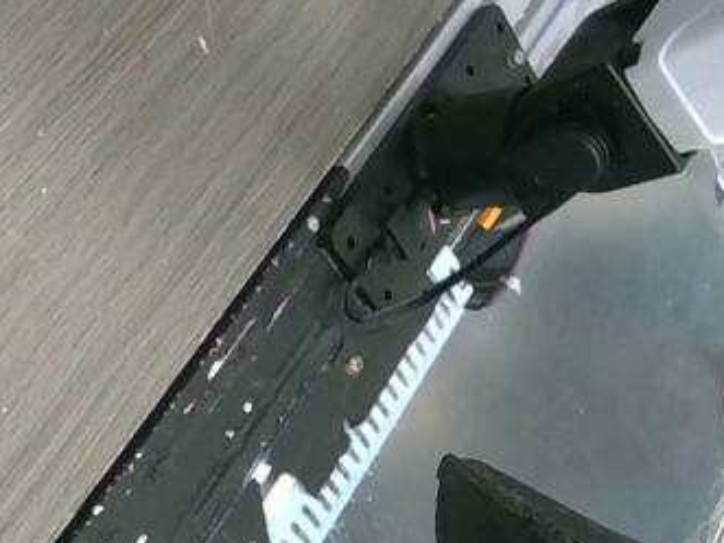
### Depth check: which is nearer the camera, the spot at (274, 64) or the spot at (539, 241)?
the spot at (274, 64)

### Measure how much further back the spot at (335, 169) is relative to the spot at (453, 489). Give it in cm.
37 cm

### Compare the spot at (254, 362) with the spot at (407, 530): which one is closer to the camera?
the spot at (254, 362)

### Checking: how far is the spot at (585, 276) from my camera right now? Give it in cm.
69 cm

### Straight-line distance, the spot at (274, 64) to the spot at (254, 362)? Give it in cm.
15 cm

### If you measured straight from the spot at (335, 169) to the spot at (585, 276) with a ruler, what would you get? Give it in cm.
25 cm

